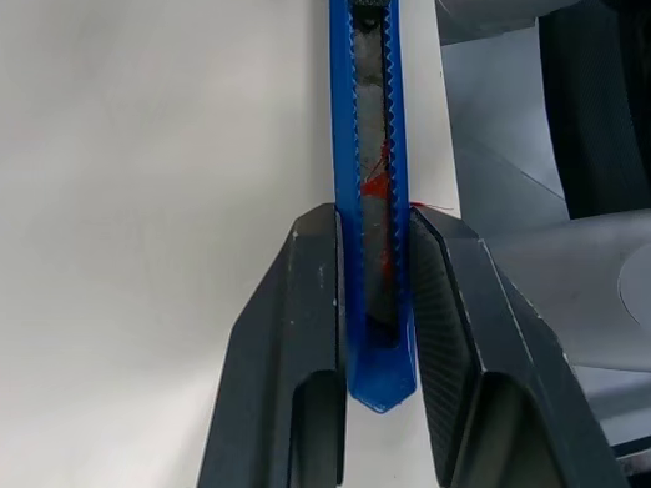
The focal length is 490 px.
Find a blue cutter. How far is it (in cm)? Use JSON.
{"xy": [368, 139], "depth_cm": 9.8}
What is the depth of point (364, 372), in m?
0.093
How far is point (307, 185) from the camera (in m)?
0.110
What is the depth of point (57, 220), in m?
0.103
